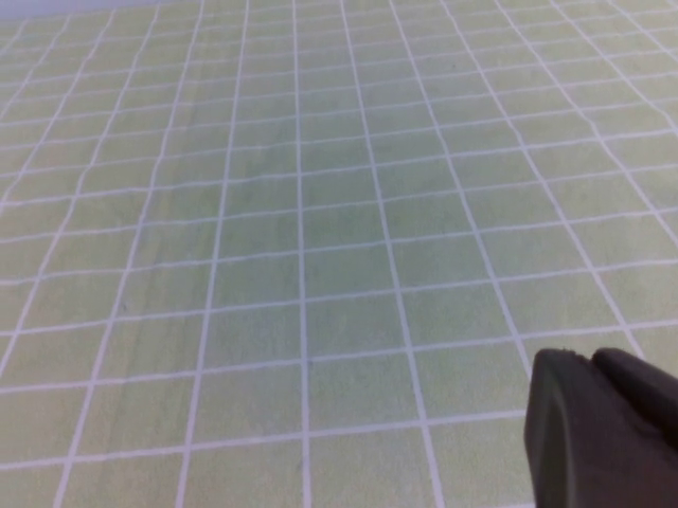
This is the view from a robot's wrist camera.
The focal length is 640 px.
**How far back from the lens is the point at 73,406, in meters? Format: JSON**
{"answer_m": 0.300}

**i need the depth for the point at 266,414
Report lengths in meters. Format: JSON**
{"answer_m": 0.285}

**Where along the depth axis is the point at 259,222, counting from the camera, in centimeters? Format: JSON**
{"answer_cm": 39.9}

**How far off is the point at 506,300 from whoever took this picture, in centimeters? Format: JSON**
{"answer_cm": 32.4}

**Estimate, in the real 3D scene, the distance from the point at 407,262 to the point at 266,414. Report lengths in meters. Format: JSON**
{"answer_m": 0.120}

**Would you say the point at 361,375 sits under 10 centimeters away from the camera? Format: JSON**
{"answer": false}

